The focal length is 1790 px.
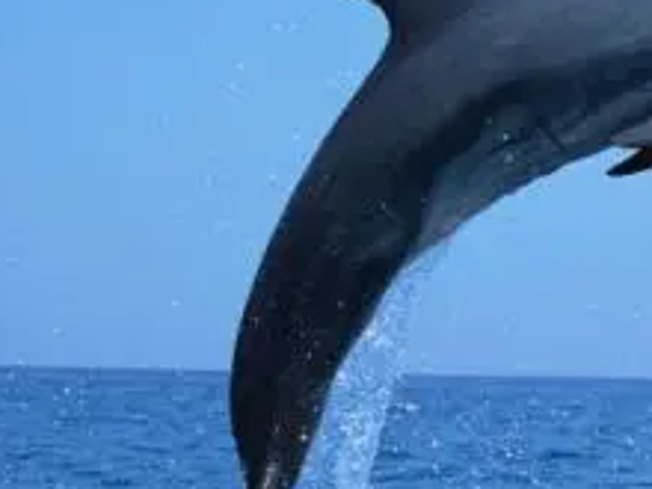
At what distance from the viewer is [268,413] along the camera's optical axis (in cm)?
697

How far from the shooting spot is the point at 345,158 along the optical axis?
22.1ft

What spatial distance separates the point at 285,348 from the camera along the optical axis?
22.6ft

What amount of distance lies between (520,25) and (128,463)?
31332 millimetres

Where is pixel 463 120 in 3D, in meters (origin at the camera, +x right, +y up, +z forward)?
(0.51, 0.46, 6.61)

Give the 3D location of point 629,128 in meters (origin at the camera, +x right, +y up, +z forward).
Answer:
(1.13, 0.43, 6.63)

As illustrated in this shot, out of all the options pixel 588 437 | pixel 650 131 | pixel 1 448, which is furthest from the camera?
pixel 588 437

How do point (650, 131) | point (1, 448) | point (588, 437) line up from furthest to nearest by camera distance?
point (588, 437) → point (1, 448) → point (650, 131)

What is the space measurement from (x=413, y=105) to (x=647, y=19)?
0.93 m

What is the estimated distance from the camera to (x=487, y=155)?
6716 millimetres

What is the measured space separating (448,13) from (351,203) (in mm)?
805

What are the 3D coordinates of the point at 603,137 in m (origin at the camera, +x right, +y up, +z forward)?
(1.04, 0.40, 6.69)

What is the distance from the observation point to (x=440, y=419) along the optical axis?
72617 mm

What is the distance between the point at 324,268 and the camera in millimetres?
6800

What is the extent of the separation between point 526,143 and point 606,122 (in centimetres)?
31

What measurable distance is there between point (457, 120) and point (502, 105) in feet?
0.57

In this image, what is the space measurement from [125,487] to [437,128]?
2408cm

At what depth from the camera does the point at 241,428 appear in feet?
23.1

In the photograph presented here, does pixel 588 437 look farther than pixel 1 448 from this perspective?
Yes

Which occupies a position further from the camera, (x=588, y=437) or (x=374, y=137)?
(x=588, y=437)

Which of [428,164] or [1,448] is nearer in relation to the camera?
[428,164]

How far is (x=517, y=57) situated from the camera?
258 inches

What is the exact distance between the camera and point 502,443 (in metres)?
49.8
